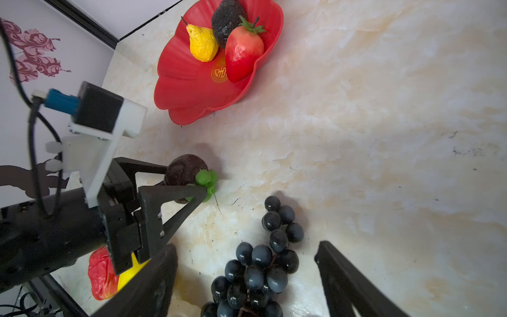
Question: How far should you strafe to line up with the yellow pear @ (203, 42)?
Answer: For the yellow pear @ (203, 42): 0.079 meters left.

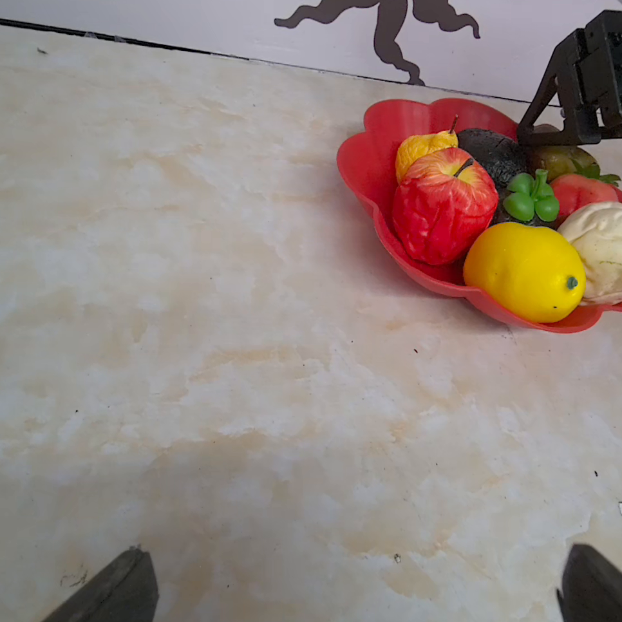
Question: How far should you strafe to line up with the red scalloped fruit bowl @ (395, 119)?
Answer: For the red scalloped fruit bowl @ (395, 119): 0.038 meters right.

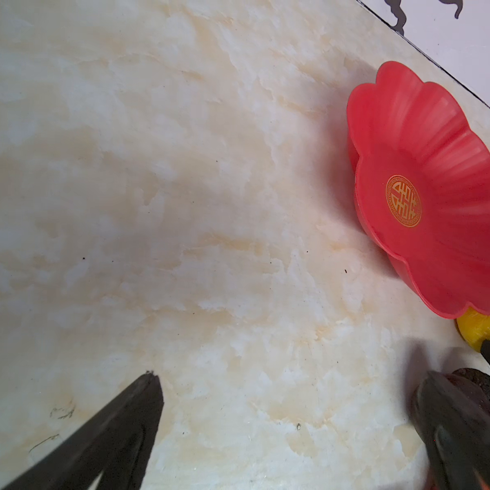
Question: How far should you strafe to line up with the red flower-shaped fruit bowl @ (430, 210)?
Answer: For the red flower-shaped fruit bowl @ (430, 210): 0.178 meters right.

